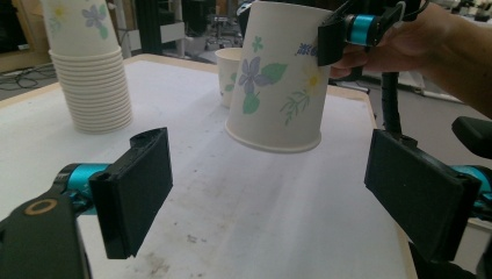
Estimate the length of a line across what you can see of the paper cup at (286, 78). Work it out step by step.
True size: about 5.3 cm
Edges: (238, 72), (326, 84)
Apparent size = sqrt((326 - 238)^2 + (84 - 72)^2) = 89 px
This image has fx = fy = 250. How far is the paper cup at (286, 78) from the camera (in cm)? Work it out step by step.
Distance from the camera = focal length * true size / apparent size = 250 * 5.3 / 89 = 14.9 cm
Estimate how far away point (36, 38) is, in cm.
226.9
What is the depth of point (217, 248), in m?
0.194
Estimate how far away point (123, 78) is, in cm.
31.4
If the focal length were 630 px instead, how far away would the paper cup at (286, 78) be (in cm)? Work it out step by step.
Distance from the camera = focal length * true size / apparent size = 630 * 5.3 / 89 = 37.5 cm
